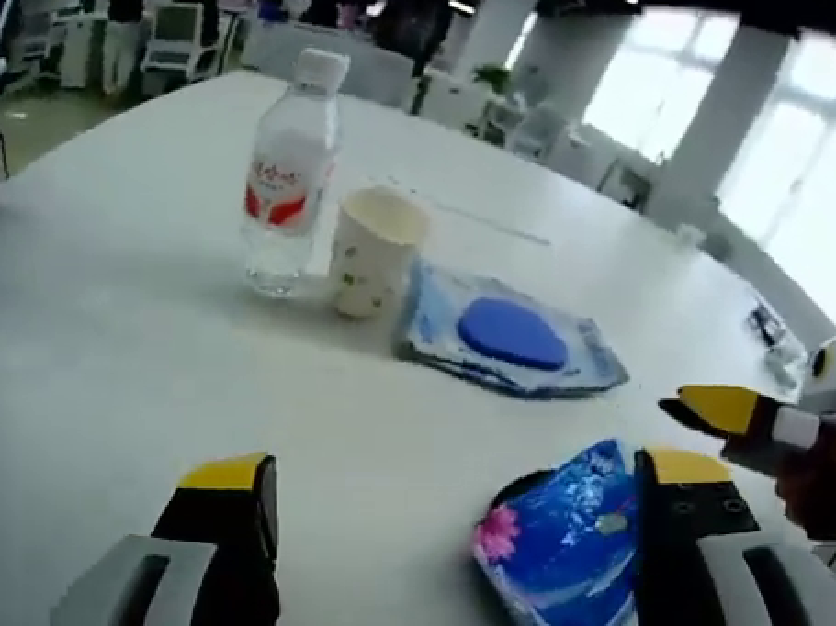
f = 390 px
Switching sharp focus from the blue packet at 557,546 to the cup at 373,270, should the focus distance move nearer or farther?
Farther
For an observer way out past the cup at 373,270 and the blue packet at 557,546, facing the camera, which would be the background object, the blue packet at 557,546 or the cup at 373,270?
The blue packet
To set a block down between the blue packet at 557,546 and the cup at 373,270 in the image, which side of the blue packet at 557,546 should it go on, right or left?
Left
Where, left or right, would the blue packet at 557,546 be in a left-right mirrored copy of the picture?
Left
